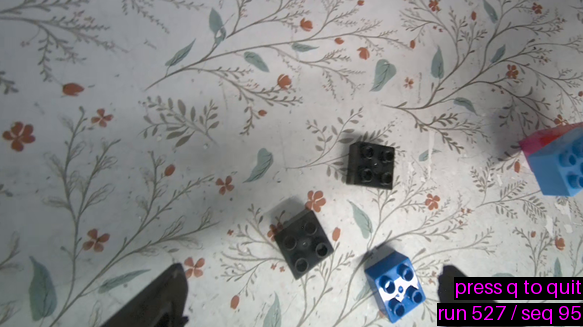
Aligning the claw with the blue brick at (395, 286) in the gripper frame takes 5 centimeters right and 8 centimeters down.
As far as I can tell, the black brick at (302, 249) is 17 centimeters from the camera.
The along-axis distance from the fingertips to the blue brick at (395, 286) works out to 5 centimeters.
